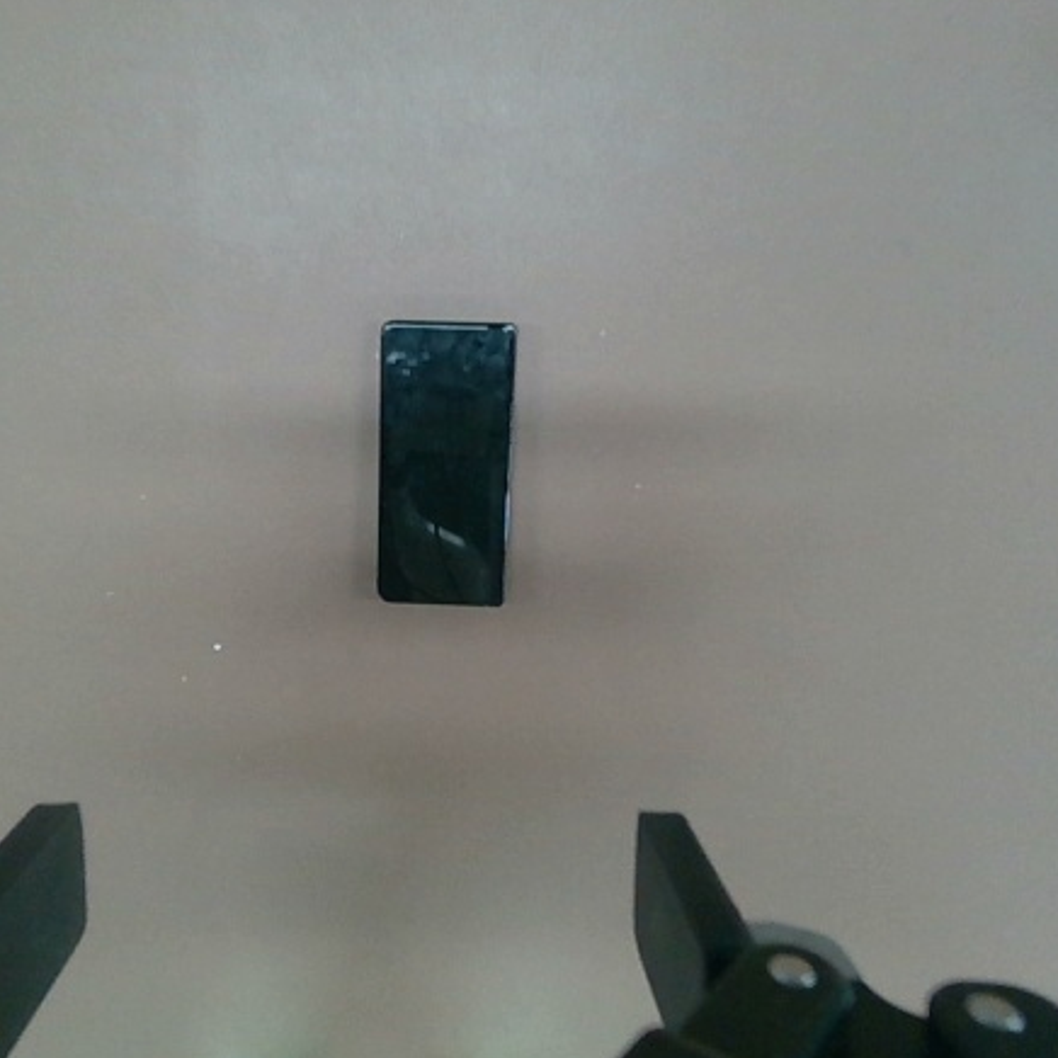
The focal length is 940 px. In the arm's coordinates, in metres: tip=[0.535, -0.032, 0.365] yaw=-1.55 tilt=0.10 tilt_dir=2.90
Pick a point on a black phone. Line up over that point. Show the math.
Black phone: at (450, 372)
Where the gripper would land: (420, 463)
Gap right in the image ≈ 0.016 m
Gap up in the image ≈ 0.050 m
Image right, in the arm's axes = (cos(yaw), sin(yaw)) = (cos(-1.55), sin(-1.55)) = (0.021, -1.000)
Image up, in the arm's axes = (-sin(yaw), cos(yaw)) = (1.000, 0.021)
Move = gap right * image right + gap up * image up = 0.016 * (0.021, -1.000) + 0.050 * (1.000, 0.021) = (0.050, -0.015) m
New position = tip + move = (0.535, -0.032) + (0.050, -0.015) = (0.585, -0.047) m
Length of the move = sqrt(0.050^2 + (-0.015)^2) = 0.052 m
Lined up to begin with (within 0.02 m)? 0.052 >= 0.02, so no
